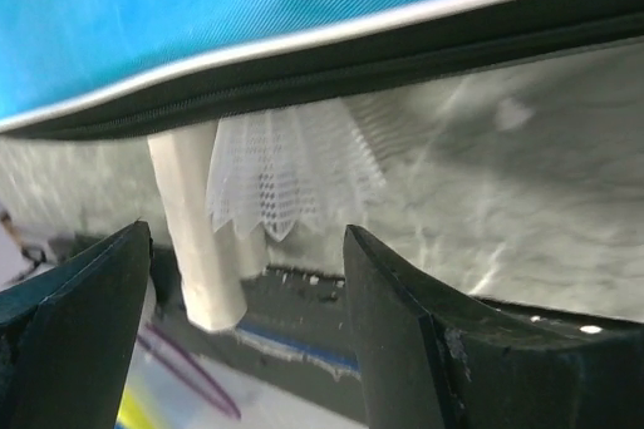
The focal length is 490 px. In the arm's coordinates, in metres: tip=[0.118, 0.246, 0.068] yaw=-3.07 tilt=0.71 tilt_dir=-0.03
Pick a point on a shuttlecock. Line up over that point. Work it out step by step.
Shuttlecock: at (289, 167)
Where the gripper would land: (247, 233)
Gap right in the picture ≈ 0.004 m
Gap up in the picture ≈ 0.021 m
Picture right, in the arm's axes = (cos(yaw), sin(yaw)) = (cos(-3.07), sin(-3.07)) = (-0.997, -0.072)
Picture up, in the arm's axes = (-sin(yaw), cos(yaw)) = (0.072, -0.997)
Move = gap right × picture right + gap up × picture up = 0.004 × (-0.997, -0.072) + 0.021 × (0.072, -0.997) = (-0.002, -0.021) m
Target = tip + move = (0.118, 0.246) + (-0.002, -0.021) = (0.116, 0.225) m
Length of the move = √((-0.002)² + (-0.021)²) = 0.021 m
Lined up before moving (within 0.02 m)? 0.021 ≥ 0.02, so no
